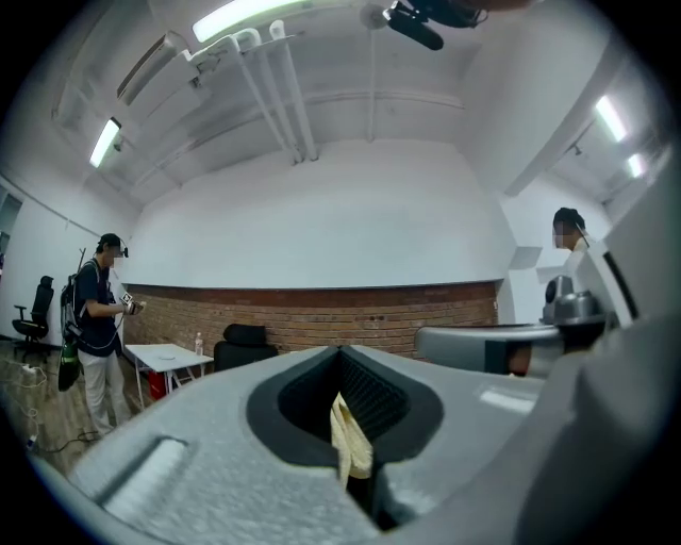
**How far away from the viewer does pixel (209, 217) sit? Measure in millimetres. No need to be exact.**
Its depth is about 1516mm.

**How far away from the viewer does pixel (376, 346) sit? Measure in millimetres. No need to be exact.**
Roughly 1127mm from the viewpoint.

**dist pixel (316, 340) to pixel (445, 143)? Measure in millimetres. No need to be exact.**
The distance is about 2631mm.

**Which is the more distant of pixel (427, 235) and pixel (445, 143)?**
Pixel (445, 143) is deeper.

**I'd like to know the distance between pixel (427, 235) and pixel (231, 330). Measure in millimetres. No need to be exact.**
That's roughly 1744mm.

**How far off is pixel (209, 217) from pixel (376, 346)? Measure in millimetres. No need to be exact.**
Around 2191mm, point to point.

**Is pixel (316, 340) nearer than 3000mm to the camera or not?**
yep

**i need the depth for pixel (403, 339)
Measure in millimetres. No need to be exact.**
About 1121mm.

